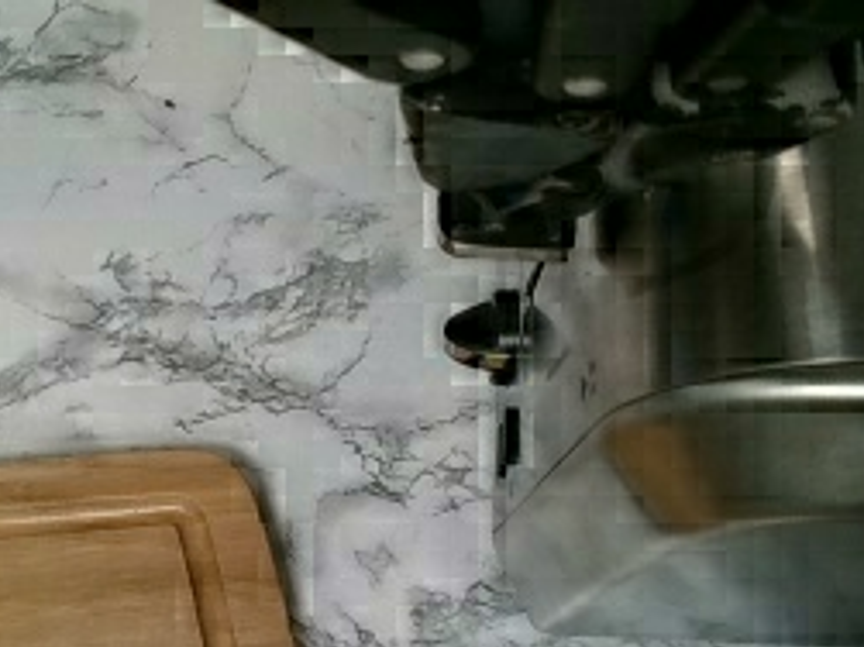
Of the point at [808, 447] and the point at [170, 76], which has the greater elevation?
The point at [808, 447].
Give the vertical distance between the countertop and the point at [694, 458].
160 millimetres.
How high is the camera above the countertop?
335 millimetres.
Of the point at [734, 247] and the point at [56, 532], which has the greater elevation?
The point at [734, 247].
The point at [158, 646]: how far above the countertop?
17 millimetres.
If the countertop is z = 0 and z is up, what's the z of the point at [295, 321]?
0 millimetres.
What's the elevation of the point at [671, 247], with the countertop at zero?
166 millimetres.
